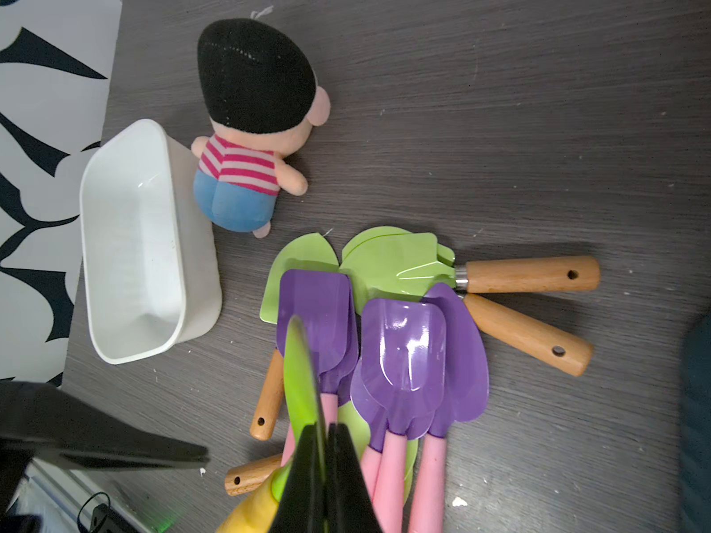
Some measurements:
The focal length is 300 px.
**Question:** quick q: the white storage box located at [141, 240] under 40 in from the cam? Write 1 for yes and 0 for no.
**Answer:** 1

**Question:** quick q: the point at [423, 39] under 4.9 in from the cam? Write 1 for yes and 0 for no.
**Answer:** 0

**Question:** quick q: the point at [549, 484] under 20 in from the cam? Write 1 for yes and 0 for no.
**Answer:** 1

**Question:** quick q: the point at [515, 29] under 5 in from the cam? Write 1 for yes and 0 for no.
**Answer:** 0

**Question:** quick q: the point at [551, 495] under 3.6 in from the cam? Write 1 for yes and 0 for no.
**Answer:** 0

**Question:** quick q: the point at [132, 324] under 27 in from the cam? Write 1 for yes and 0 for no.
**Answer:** 1

